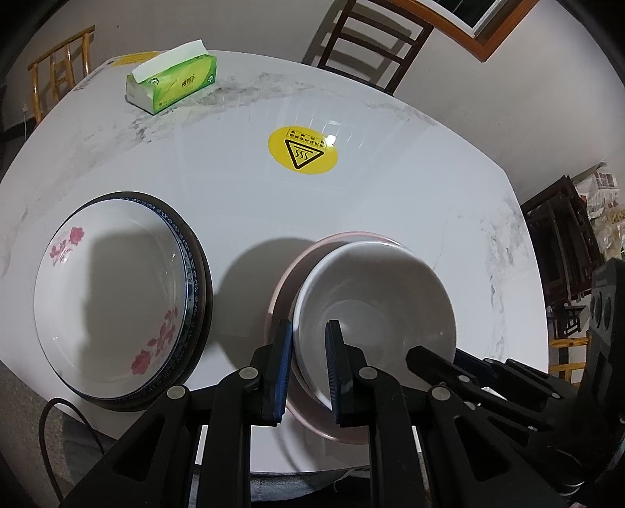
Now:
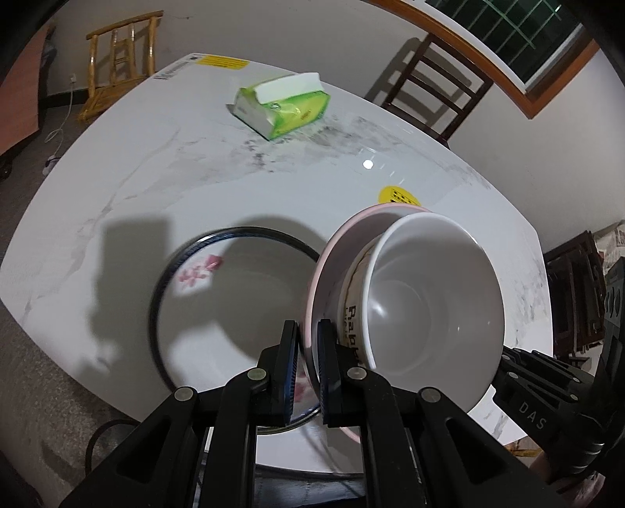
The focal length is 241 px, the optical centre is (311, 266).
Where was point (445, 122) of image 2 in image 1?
[389, 76]
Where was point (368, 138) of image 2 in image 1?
[268, 89]
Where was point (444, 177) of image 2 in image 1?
[369, 114]
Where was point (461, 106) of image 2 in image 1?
[403, 56]
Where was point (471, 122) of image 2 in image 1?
[417, 70]
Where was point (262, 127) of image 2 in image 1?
[146, 104]
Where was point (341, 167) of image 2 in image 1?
[226, 119]
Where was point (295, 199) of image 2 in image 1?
[168, 160]
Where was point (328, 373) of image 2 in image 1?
on the gripper
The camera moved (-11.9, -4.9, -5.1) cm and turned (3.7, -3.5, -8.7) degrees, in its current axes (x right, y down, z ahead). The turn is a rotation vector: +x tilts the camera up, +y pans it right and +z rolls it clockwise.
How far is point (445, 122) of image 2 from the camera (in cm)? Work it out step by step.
Match in image 1: (389, 76)
Lens distortion: too large to triangulate
Depth by eye ~ 90.8 cm
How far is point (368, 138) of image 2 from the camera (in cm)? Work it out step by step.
Match in image 1: (268, 89)
Lens distortion: too large to triangulate
Depth by eye ~ 40.8 cm
